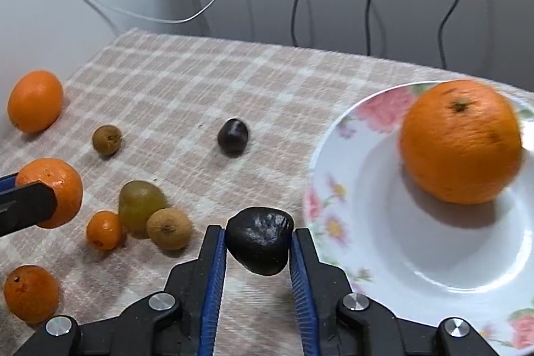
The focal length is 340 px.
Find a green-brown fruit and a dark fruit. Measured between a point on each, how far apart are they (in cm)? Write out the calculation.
Green-brown fruit: at (139, 198), depth ≈ 20.0 cm
Dark fruit: at (258, 232), depth ≈ 11.4 cm
Gap across the image ≈ 7.2 cm
Depth gap = 20.0 - 11.4 = 8.6 cm
Total distance = √(gap across the image² + depth gap²) = √(7.2² + 8.6²) = 11.2 cm
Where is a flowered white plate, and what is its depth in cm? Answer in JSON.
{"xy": [515, 265], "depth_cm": 13.2}
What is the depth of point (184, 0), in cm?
56.2
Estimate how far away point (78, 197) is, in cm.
15.4
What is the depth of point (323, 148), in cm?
18.4
